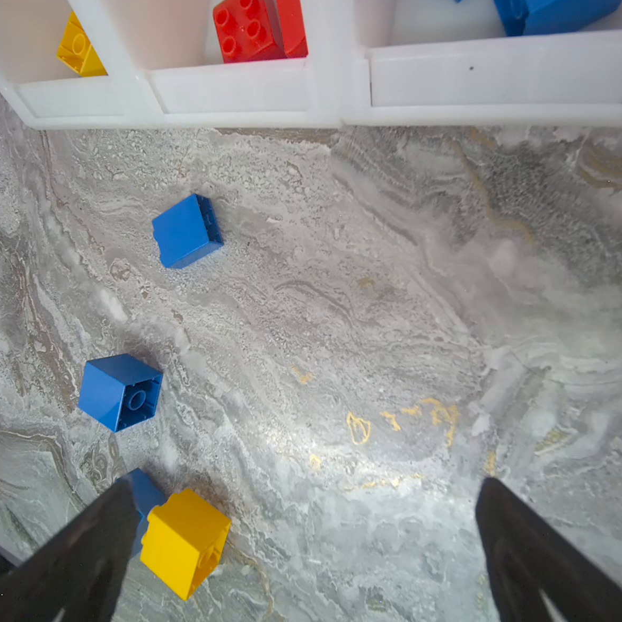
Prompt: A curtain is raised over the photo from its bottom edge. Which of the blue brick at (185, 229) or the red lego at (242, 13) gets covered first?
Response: the blue brick

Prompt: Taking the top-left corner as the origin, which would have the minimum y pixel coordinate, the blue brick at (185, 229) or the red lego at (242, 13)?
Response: the red lego

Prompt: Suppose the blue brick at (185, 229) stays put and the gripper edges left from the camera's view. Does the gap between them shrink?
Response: yes

